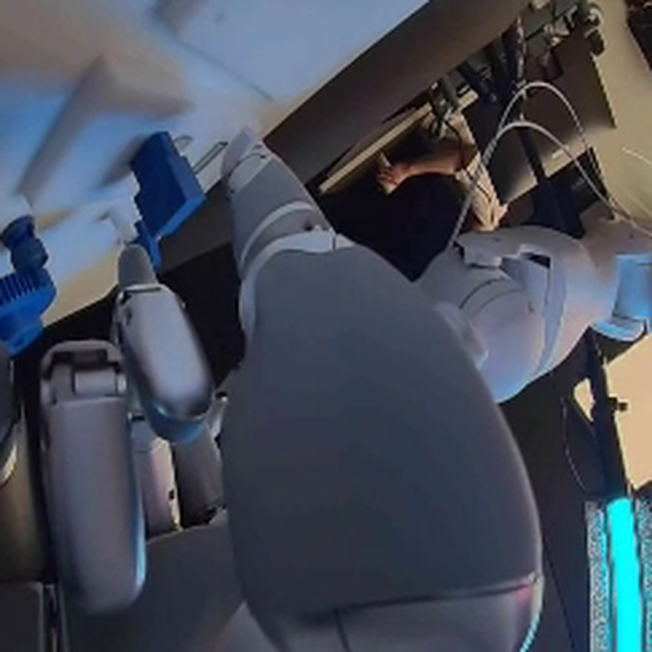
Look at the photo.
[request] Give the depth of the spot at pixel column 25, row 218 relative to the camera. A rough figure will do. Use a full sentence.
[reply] The z-distance from the camera to the spot at pixel column 25, row 218 is 0.10 m.
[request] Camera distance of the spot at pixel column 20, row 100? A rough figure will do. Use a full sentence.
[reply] Looking through the camera, the spot at pixel column 20, row 100 is about 0.06 m away.
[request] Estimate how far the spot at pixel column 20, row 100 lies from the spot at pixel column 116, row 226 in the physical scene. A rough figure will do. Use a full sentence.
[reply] Going straight from the spot at pixel column 116, row 226 to the spot at pixel column 20, row 100 covers 0.11 m.
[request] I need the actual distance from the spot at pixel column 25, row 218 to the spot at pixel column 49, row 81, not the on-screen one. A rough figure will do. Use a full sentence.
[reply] distance from the spot at pixel column 25, row 218 to the spot at pixel column 49, row 81 is roughly 0.06 m
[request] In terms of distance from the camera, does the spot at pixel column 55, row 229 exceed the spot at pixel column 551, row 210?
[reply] No.
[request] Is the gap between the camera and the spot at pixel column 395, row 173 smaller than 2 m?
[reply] Yes.
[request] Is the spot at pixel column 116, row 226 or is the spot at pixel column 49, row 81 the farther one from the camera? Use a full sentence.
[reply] Checking the spot at pixel column 116, row 226 against the spot at pixel column 49, row 81, the farther from the camera turns out to be the spot at pixel column 116, row 226.
